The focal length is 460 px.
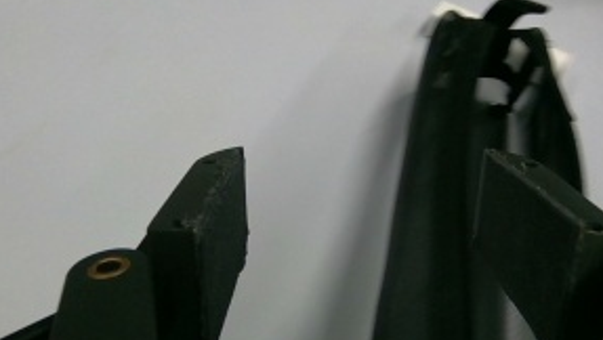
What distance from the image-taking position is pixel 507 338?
194mm

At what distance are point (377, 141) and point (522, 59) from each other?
93 mm

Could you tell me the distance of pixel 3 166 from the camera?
244mm

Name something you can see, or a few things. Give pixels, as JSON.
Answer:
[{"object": "pouch", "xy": [446, 215]}]

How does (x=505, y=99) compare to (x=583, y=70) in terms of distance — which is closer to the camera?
(x=505, y=99)

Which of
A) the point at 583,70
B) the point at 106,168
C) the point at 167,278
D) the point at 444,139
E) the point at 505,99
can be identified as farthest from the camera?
the point at 583,70

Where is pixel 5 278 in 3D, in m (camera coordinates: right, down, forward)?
(-0.133, 0.049, 0.213)

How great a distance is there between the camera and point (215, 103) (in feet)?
0.881

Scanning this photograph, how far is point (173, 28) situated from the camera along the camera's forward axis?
301 mm

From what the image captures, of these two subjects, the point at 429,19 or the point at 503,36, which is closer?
the point at 503,36

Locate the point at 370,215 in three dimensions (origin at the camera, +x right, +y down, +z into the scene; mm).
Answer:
(36, 23, 233)

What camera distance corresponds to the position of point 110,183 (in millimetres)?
239

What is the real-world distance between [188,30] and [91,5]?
0.236 ft

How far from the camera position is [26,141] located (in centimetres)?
25.2

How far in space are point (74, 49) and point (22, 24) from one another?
4.5 cm

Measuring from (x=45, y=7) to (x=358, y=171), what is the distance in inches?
9.45

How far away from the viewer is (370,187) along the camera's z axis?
0.791ft

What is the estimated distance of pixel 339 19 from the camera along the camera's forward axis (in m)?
0.310
